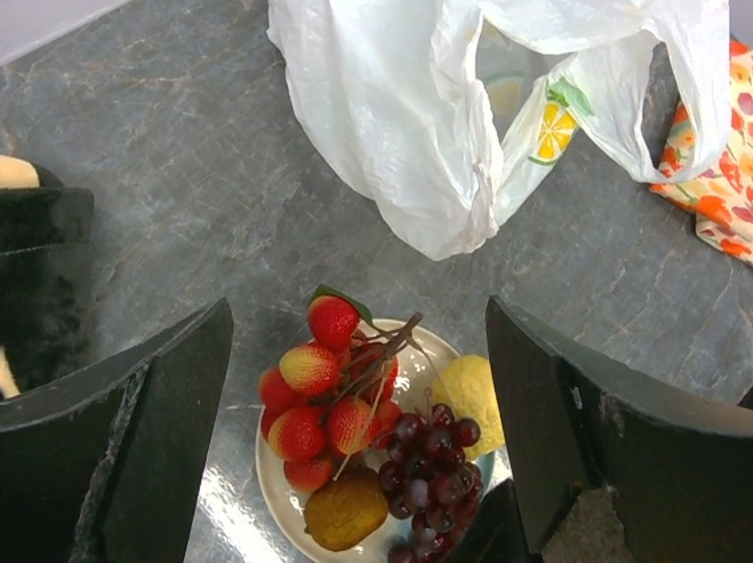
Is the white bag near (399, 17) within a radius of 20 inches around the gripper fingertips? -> yes
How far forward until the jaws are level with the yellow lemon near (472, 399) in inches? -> 3.3
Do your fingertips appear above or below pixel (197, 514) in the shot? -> above
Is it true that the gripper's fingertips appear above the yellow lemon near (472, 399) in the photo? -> yes
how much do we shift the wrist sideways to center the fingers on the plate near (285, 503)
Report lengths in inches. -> 2.4 left
